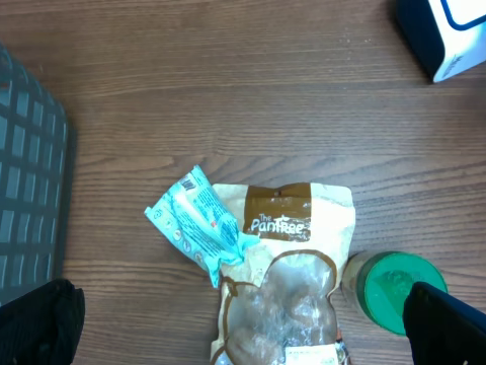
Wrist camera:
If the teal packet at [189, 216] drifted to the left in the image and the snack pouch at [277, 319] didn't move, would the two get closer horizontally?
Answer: no
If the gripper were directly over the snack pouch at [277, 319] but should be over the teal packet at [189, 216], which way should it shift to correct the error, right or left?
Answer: left
